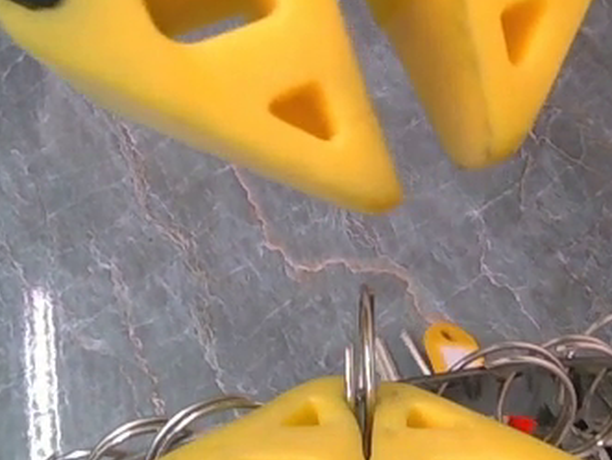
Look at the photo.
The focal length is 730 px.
- point column 97, row 255 vs point column 437, row 108 nearer: Point column 437, row 108
- point column 189, row 128 depth estimate: 0.065 m
- sensor-to-point column 494, row 109 distance: 0.071 m
- point column 257, row 388 or point column 159, row 21 farther away: Point column 257, row 388
- point column 182, row 200 distance from point column 257, row 388: 0.087 m
- point column 182, row 200 camera distance: 0.312 m
